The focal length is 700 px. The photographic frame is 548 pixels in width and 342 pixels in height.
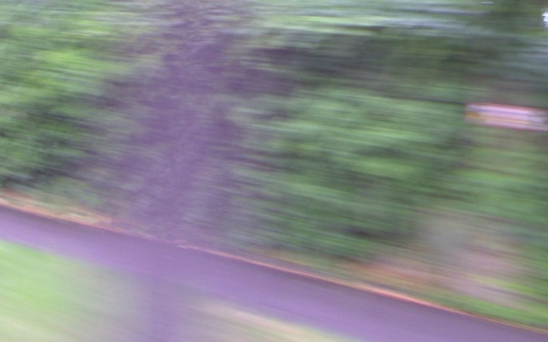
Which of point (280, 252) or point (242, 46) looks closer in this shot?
point (242, 46)

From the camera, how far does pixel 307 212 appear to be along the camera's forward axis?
23.0 feet

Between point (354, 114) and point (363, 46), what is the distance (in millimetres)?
677

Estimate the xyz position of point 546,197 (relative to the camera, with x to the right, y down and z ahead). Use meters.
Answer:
(2.38, 0.22, 6.38)

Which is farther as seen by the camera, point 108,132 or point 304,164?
point 108,132

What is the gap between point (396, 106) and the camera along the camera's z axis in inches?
270

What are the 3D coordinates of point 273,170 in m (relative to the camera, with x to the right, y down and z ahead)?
(-0.02, -0.01, 7.51)

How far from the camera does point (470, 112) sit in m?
6.69

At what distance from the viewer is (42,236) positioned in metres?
7.36

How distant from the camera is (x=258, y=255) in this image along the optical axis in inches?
288

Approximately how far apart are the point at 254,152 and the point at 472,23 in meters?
2.53

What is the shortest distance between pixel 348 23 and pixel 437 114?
4.62 ft

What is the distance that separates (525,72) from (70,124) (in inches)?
208

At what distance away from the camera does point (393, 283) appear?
678 centimetres

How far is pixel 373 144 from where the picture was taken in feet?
22.0

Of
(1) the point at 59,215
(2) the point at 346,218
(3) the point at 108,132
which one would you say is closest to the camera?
(2) the point at 346,218

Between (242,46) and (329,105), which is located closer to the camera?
(242,46)

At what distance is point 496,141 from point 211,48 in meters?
4.89

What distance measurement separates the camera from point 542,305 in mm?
6266

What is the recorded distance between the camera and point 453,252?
267 inches

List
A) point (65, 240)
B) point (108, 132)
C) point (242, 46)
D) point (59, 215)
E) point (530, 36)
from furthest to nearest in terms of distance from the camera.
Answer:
1. point (59, 215)
2. point (108, 132)
3. point (65, 240)
4. point (530, 36)
5. point (242, 46)

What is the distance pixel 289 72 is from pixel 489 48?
2.03 meters

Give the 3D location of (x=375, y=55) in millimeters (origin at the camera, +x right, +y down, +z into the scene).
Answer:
(1018, -1127, 7112)
